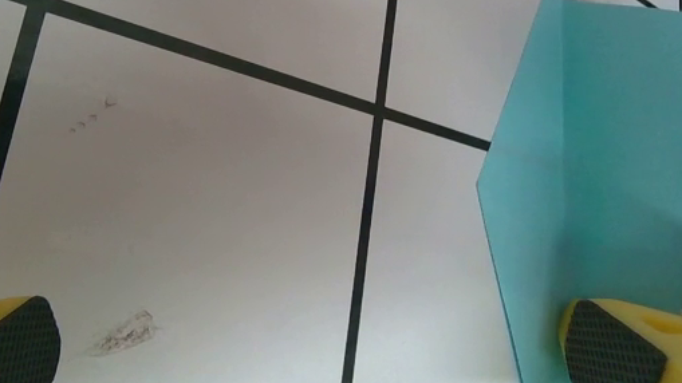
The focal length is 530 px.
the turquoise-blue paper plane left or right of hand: right
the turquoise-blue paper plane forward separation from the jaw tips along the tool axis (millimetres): 113
